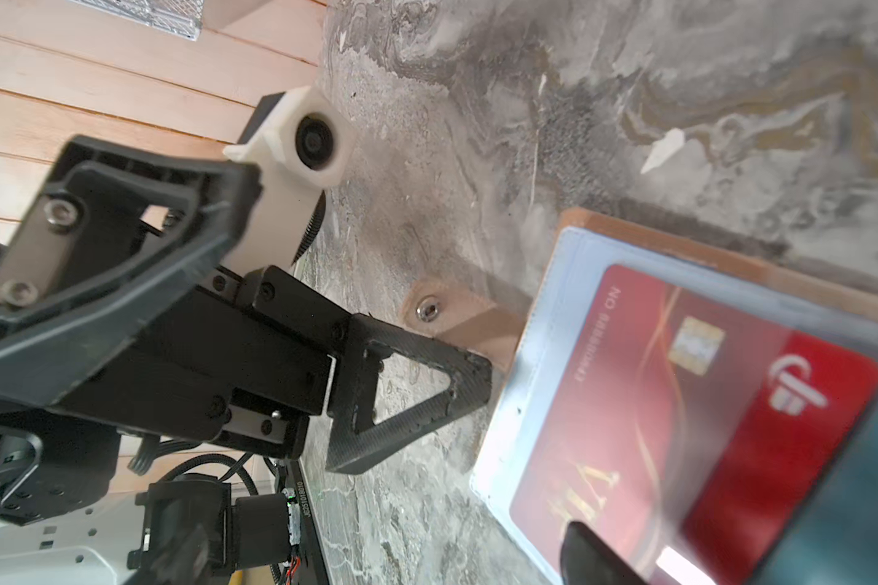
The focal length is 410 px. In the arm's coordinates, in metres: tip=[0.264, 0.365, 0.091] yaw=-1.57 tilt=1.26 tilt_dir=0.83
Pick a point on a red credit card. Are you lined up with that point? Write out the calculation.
Red credit card: at (681, 408)
Spot straight below the gripper: (583, 516)
Offset right in the picture ≈ 0.032 m
Offset up in the picture ≈ 0.028 m
Picture right, in the arm's axes = (cos(yaw), sin(yaw)) = (cos(-1.57), sin(-1.57)) = (0.001, -1.000)
Picture up, in the arm's axes = (-sin(yaw), cos(yaw)) = (1.000, 0.001)
Move = offset right × picture right + offset up × picture up = 0.032 × (0.001, -1.000) + 0.028 × (1.000, 0.001) = (0.028, -0.032) m
New position = tip + move = (0.264, 0.365) + (0.028, -0.032) = (0.292, 0.333) m
Length of the move = √(0.028² + (-0.032)²) = 0.043 m
Lined up (within 0.02 m)? 0.043 ≥ 0.02, so no
